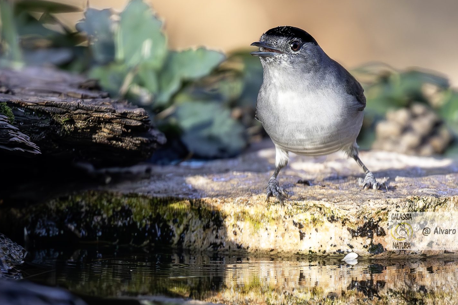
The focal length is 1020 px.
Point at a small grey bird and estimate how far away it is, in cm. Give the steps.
Pixel: (306, 102)
Endpoints: (279, 26), (364, 187)
Span in the image = sqrt((364 - 279)**2 + (187 - 26)**2) = 182 px
True span ~ 11.9 cm
Depth = focal length * true span / span in the image = 1020 * 11.9 / 182 = 66.7 cm
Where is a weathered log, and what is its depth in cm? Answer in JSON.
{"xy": [57, 111], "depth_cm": 69.0}
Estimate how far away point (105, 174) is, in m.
0.77
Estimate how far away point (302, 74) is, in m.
0.66
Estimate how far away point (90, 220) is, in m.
0.72
